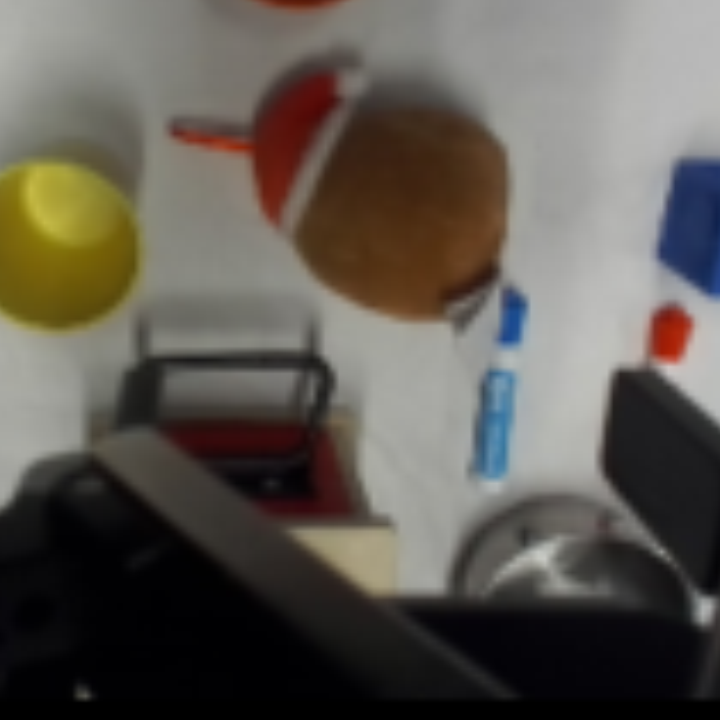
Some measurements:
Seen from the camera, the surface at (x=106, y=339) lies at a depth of 17.4 in.
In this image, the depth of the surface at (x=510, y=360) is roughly 18.8 in.
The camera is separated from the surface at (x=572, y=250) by 18.3 in.
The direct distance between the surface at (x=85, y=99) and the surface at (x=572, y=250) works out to 10.5 in.
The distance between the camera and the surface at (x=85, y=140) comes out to 15.4 in.
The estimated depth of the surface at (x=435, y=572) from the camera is 21.7 in.
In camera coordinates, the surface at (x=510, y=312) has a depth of 18.1 in.
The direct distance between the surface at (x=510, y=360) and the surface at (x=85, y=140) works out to 10.1 in.
